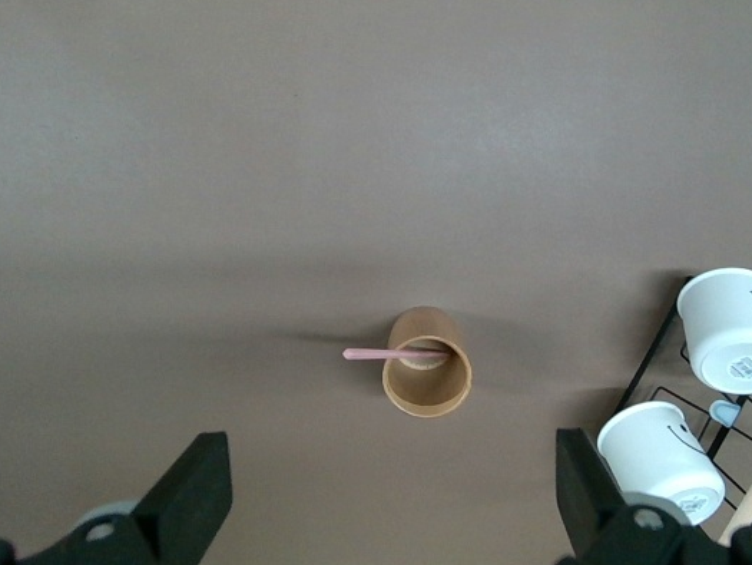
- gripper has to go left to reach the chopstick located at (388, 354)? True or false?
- True.
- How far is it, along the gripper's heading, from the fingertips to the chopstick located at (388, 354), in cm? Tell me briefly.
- I'd say 32.4 cm.
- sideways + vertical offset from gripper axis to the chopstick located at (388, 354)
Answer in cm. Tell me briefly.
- Move the gripper 2.4 cm left and 8.5 cm down.
